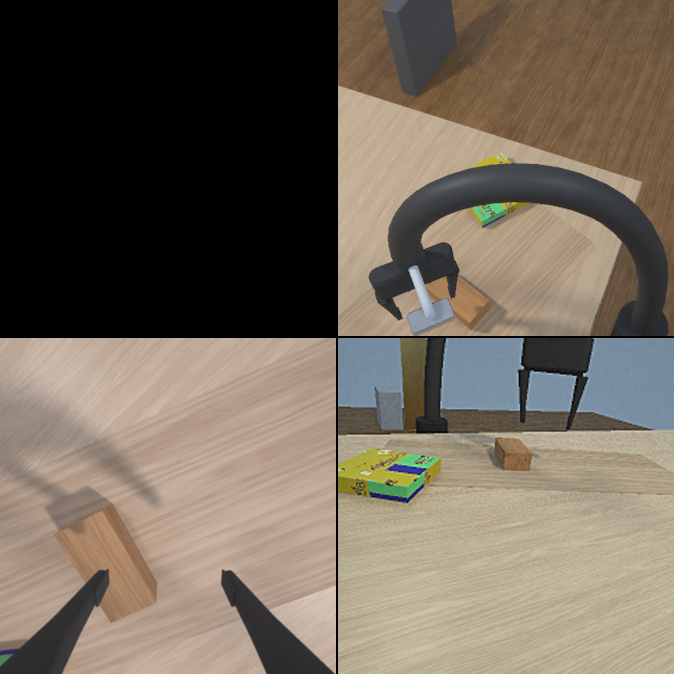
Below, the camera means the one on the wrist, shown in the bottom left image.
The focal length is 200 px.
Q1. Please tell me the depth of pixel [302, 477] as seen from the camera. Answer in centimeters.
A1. 22.4 cm.

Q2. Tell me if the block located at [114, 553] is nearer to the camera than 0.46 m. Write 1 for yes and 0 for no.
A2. 1

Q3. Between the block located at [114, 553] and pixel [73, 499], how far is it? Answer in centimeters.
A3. 7.9 cm.

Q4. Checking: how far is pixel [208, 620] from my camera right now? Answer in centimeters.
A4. 26.1 cm.

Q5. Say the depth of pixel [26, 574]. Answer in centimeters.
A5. 24.3 cm.

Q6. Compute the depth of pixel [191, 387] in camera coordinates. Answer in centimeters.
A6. 20.4 cm.

